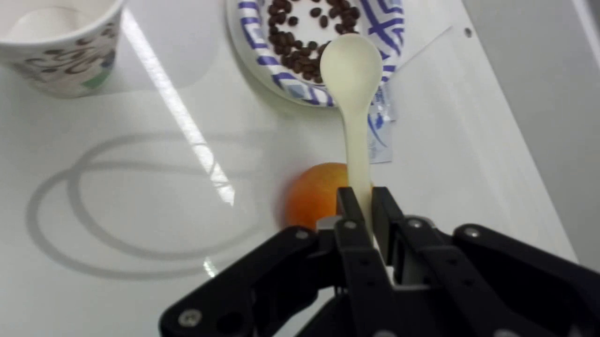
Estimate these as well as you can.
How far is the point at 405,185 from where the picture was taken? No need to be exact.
35 centimetres, roughly.
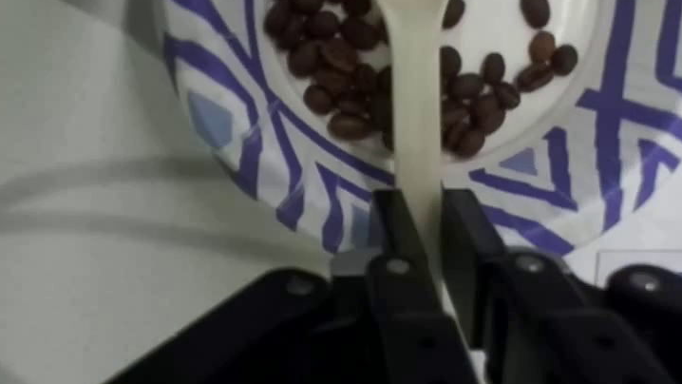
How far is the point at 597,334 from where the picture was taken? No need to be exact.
10 centimetres, roughly.
